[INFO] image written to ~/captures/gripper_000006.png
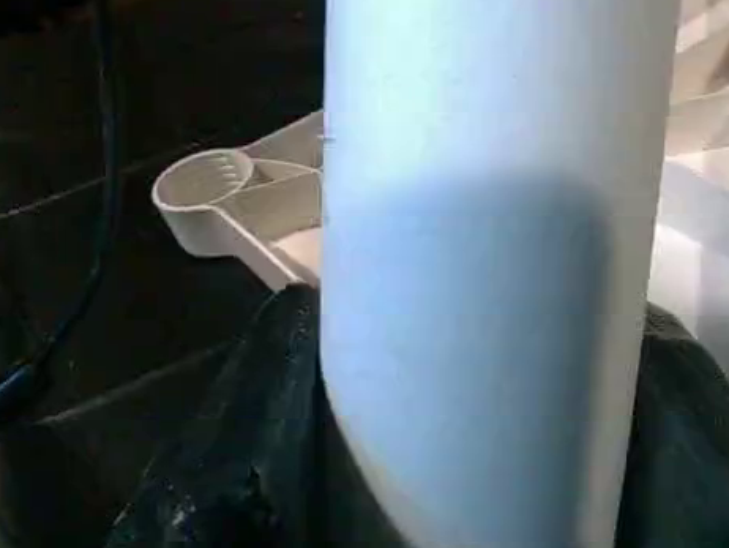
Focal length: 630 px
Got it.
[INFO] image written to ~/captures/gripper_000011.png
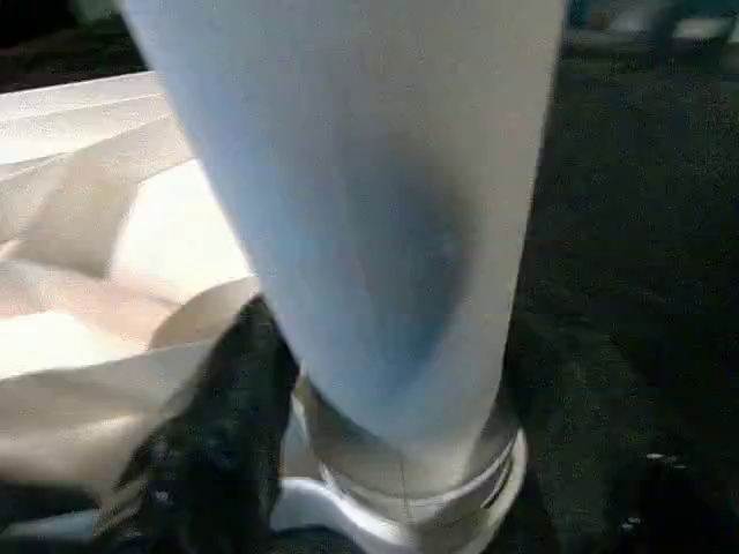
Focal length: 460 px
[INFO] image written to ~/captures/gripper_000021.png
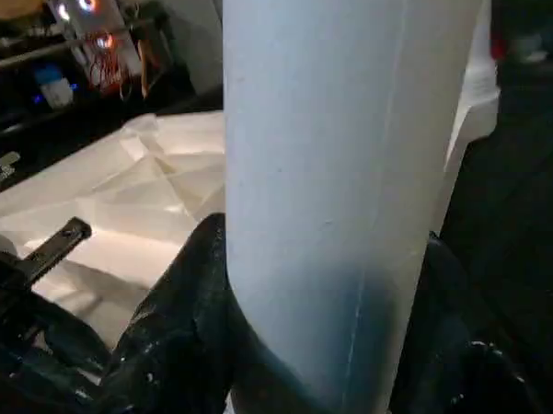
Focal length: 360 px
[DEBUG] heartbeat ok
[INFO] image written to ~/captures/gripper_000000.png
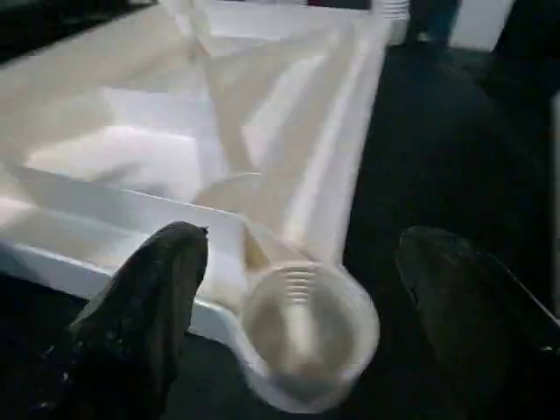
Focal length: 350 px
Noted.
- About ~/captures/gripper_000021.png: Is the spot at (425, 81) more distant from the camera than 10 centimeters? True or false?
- false
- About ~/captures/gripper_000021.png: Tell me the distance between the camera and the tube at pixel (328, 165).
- The estimated depth of the tube at pixel (328, 165) from the camera is 5 centimeters.
